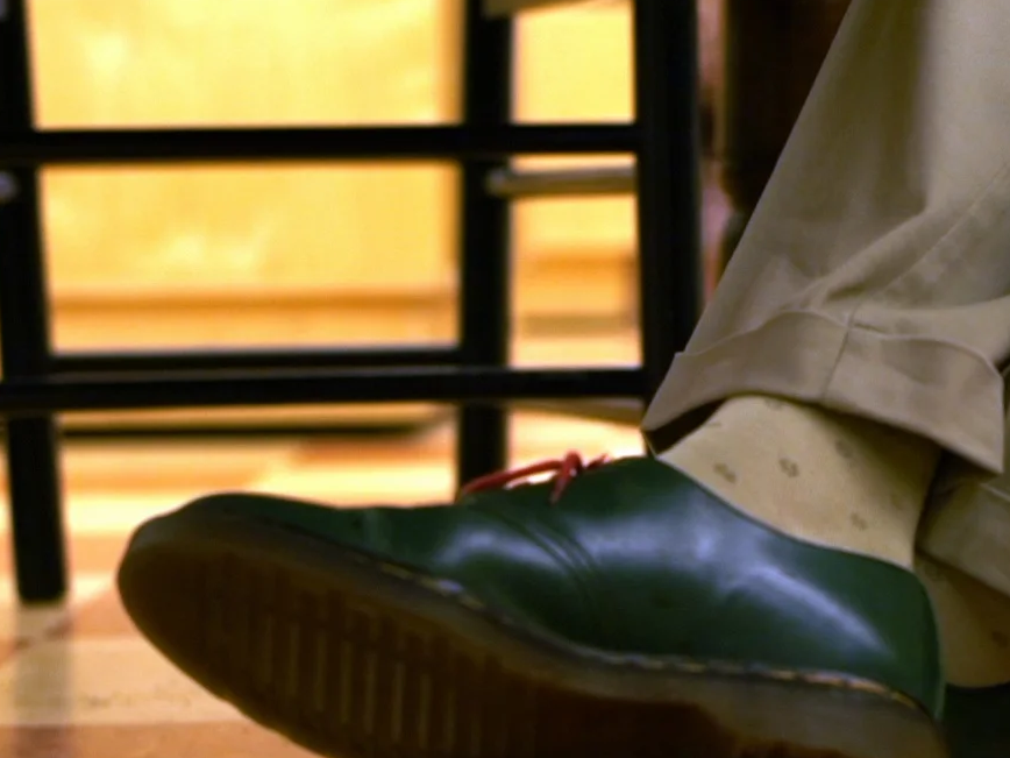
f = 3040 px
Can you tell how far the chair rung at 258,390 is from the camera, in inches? I'd say 62.8 in.
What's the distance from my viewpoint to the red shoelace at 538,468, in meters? Somewhere near 1.043 m.
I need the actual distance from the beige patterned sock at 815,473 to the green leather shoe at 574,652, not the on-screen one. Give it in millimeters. approx 129 mm
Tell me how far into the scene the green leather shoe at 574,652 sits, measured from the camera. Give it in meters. It's about 0.947 m away.
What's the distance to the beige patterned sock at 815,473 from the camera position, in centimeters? That's 103.5 cm.
